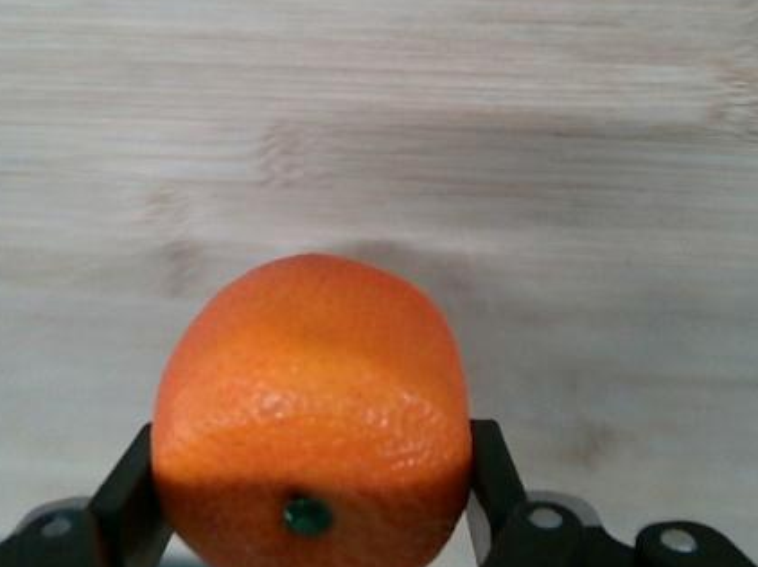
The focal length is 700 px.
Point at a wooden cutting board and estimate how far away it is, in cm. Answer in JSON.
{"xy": [361, 140], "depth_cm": 19.1}
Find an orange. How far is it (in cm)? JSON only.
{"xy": [311, 427], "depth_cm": 11.9}
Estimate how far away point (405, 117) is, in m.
0.188
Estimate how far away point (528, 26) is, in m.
0.177
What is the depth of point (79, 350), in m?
0.223
